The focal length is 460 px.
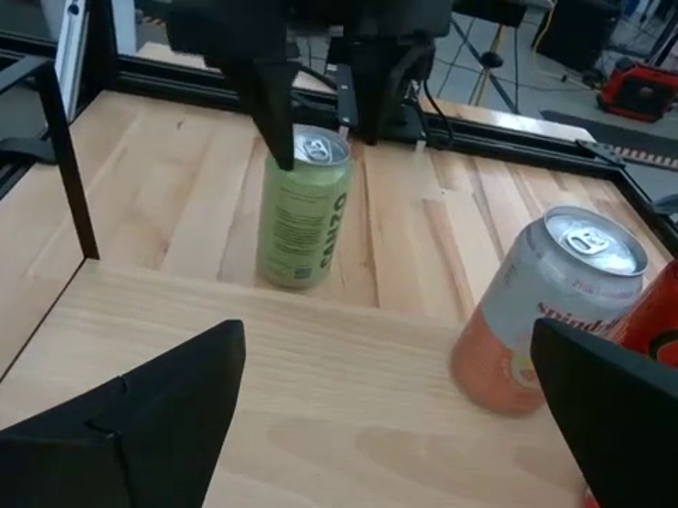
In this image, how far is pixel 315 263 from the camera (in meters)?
0.370

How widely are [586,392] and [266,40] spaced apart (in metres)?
0.218

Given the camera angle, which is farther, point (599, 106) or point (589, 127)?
point (599, 106)

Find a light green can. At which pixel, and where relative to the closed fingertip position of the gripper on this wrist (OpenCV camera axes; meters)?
(304,219), offset (-0.038, -0.044, 0.224)

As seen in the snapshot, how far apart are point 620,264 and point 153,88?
22.66 inches

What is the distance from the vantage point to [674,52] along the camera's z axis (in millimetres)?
4018

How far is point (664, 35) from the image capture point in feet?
12.883

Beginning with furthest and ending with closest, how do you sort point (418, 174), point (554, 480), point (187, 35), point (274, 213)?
1. point (418, 174)
2. point (274, 213)
3. point (554, 480)
4. point (187, 35)

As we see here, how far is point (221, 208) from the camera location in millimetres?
457

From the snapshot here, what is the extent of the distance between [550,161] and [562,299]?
1.702 feet

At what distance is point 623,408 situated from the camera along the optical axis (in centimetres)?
7.4

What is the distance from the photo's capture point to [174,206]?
0.444 metres

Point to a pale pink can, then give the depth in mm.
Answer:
[513,313], 246 mm

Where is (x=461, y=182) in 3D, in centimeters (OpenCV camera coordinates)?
(16.0, -9.3, 59.4)

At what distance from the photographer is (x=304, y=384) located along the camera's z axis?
28.4 centimetres

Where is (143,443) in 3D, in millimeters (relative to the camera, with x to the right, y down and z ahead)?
(-28, 27, 65)

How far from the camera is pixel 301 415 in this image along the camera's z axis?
0.883 ft

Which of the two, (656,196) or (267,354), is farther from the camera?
(656,196)

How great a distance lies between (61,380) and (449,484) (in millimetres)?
226
